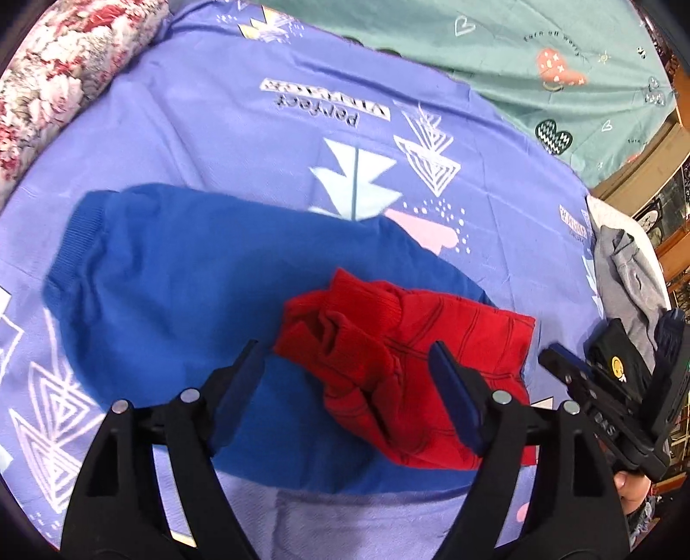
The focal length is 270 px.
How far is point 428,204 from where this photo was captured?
11.09 inches

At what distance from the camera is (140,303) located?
126 mm

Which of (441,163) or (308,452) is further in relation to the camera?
(441,163)

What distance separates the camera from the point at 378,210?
25.1 centimetres

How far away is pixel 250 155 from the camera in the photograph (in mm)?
228

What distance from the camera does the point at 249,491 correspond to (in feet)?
0.37

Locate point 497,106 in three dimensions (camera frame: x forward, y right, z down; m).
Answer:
(0.462, 0.365, -0.400)

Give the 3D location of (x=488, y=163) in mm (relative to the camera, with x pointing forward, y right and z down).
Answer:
(362, 235, -181)

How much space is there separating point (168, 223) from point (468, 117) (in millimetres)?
488

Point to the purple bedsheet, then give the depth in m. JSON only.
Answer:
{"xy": [216, 129], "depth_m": 0.225}

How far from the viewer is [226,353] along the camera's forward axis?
0.14 m

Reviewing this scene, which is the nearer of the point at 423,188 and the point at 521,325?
the point at 521,325

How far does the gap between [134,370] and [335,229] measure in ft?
0.56

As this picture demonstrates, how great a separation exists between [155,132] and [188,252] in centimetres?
17.6

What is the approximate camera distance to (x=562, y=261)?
366 mm

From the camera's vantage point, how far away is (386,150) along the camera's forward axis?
0.29m

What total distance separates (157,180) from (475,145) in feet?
1.46

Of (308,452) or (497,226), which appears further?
(497,226)
